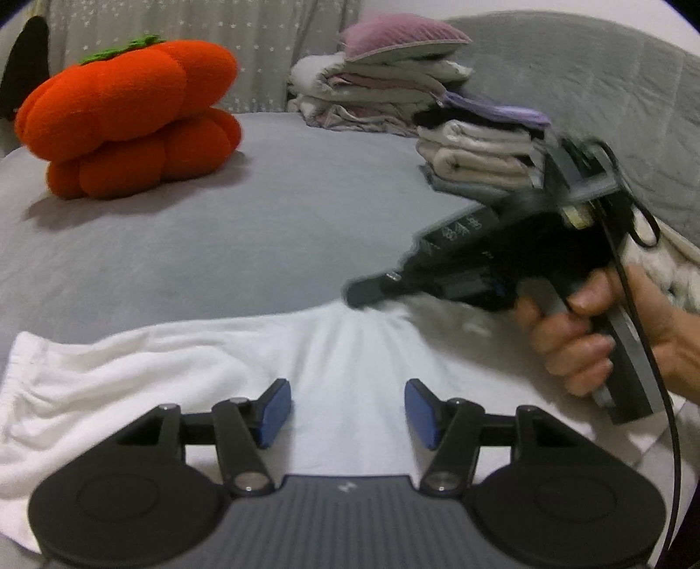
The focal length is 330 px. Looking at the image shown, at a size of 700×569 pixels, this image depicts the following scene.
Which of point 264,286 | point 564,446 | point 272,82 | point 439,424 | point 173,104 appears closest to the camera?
point 564,446

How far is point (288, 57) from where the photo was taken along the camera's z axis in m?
1.803

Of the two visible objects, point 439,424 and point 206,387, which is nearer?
point 439,424

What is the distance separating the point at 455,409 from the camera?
10.4 centimetres

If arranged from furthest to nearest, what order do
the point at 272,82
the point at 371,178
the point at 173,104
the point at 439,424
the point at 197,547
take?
1. the point at 272,82
2. the point at 371,178
3. the point at 173,104
4. the point at 439,424
5. the point at 197,547

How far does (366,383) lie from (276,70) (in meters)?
2.476

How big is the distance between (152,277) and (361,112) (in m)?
0.988

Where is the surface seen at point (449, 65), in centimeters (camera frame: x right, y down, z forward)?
(39.7, -93.4, 95.4)

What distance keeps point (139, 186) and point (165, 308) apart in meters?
0.298

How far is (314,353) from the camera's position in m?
0.184

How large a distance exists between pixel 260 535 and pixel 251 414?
65 millimetres

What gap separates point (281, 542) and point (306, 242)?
28.2 centimetres

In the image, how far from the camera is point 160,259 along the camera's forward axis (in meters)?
0.253

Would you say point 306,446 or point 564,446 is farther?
point 306,446

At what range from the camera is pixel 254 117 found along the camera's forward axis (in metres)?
1.102

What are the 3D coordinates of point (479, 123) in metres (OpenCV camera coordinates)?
(0.228, -0.319, 0.464)

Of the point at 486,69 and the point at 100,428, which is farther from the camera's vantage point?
the point at 486,69

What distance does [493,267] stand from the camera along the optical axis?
177mm

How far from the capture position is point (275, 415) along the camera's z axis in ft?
0.402

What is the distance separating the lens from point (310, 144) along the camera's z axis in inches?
27.88

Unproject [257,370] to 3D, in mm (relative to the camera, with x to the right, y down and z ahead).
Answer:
(-47, 32, 165)

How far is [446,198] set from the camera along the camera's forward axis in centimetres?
49.7

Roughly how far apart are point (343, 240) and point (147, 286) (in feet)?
0.615
